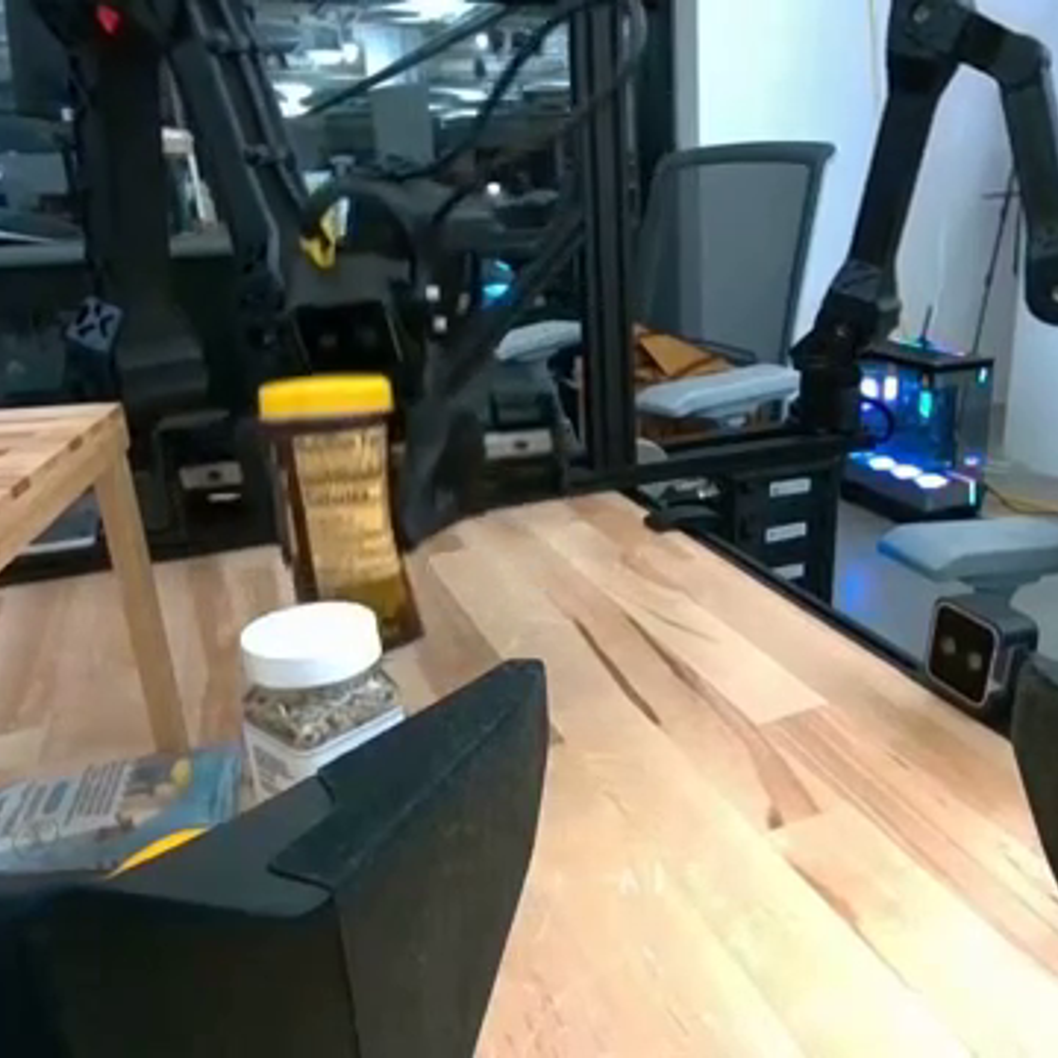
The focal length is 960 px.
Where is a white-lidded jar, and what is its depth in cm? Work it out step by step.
Pixel: (321, 689)
Opposite edges: (245, 711), (385, 676)
Apparent span = √((385 − 245)² + (711 − 676)²) = 144 px
Physical span ≈ 4.6 cm
Distance = focal length × physical span / apparent span = 960 × 4.6 / 144 = 30.7 cm
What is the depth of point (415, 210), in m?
0.466
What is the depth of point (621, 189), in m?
0.745
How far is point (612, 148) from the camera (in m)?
0.732
